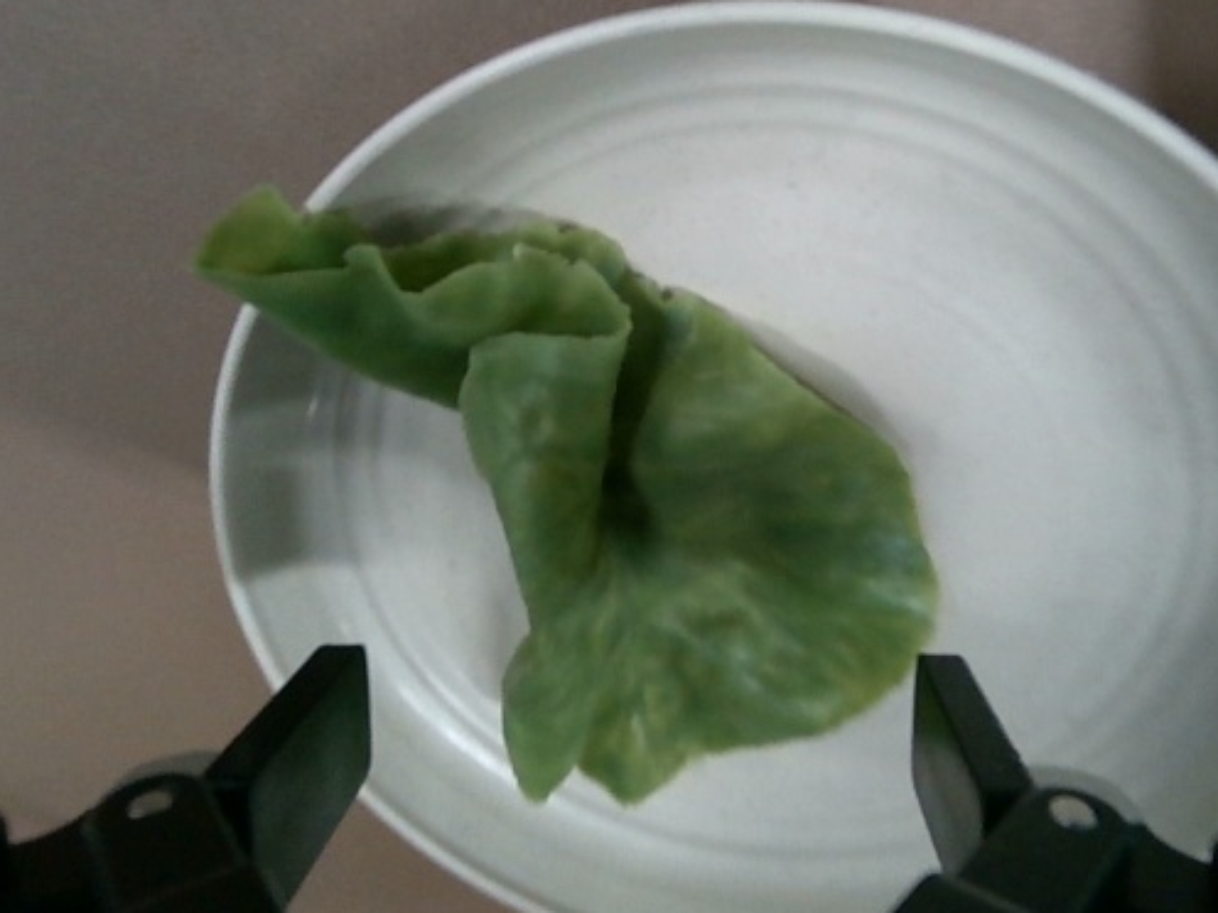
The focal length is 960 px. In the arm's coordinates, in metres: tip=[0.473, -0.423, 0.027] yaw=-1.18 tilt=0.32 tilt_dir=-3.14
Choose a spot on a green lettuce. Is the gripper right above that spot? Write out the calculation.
Green lettuce: at (725, 575)
Going straight down, the gripper lands at: (655, 649)
Error right in the picture ≈ 0.013 m
Error up in the picture ≈ 0.015 m
Picture right, in the arm's axes = (cos(yaw), sin(yaw)) = (cos(-1.18), sin(-1.18)) = (0.381, -0.925)
Picture up, in the arm's axes = (-sin(yaw), cos(yaw)) = (0.925, 0.381)
Move = error right * picture right + error up * picture up = 0.013 * (0.381, -0.925) + 0.015 * (0.925, 0.381) = (0.019, -0.006) m
New position = tip + move = (0.473, -0.423) + (0.019, -0.006) = (0.492, -0.429) m
Length of the move = sqrt(0.019^2 + (-0.006)^2) = 0.01992 m
Lined up (within 0.02 m)? 0.01992 < 0.02, so yes
